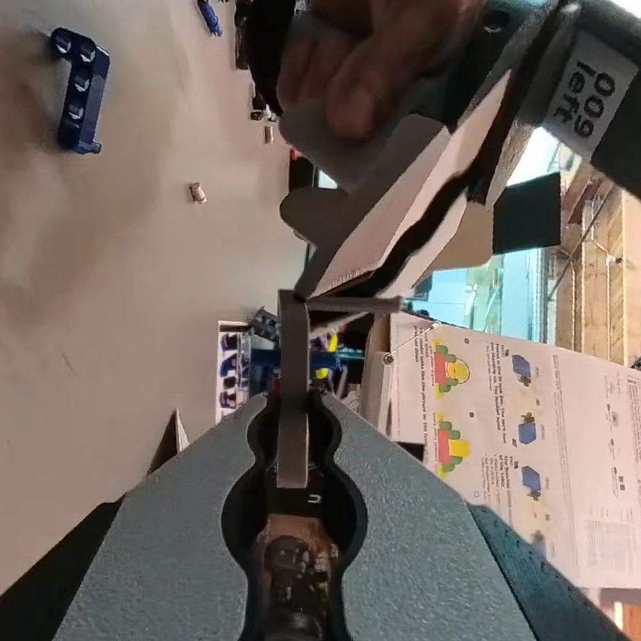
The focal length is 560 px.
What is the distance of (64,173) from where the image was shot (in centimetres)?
19.3

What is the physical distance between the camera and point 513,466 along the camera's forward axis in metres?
0.60

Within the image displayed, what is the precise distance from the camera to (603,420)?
2.270 feet

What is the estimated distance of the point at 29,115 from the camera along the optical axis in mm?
177

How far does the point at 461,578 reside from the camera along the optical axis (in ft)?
0.24

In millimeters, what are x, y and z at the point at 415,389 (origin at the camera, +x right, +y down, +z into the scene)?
(99, 80, 588)

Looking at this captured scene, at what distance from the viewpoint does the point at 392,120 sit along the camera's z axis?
199 millimetres

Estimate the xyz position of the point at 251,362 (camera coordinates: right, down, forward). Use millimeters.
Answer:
(-54, 38, 435)

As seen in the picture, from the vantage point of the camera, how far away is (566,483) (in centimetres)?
62.3

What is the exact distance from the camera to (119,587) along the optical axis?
0.07 m

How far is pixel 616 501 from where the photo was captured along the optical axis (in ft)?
2.14

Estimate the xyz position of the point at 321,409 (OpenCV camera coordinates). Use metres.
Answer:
(0.000, 0.021, 0.120)
